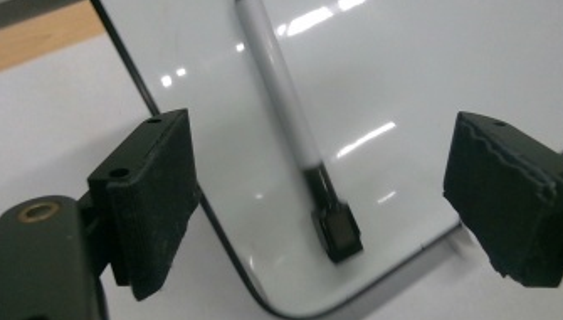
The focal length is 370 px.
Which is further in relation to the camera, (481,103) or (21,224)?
(481,103)

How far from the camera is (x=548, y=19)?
19.2 cm

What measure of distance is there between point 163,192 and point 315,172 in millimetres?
85

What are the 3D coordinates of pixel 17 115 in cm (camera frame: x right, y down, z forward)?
(-20.2, -3.4, 28.9)

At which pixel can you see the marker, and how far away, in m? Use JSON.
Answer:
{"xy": [296, 144], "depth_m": 0.156}

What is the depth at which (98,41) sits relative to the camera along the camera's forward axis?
0.331 metres

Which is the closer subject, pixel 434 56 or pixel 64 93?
pixel 434 56

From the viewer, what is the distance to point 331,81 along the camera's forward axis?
0.160m

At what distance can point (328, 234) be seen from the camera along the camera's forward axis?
0.156 meters

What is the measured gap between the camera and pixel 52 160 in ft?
0.868

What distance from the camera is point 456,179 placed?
0.102 meters

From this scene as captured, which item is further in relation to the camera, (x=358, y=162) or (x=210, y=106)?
(x=358, y=162)

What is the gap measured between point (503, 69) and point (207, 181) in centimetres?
16.1

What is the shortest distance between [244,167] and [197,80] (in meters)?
0.039

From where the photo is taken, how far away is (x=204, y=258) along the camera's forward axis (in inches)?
8.58

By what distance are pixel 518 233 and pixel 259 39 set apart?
114mm

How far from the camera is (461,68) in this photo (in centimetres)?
17.9

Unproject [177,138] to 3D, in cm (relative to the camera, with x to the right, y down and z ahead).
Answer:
(-2.7, -0.5, 9.6)
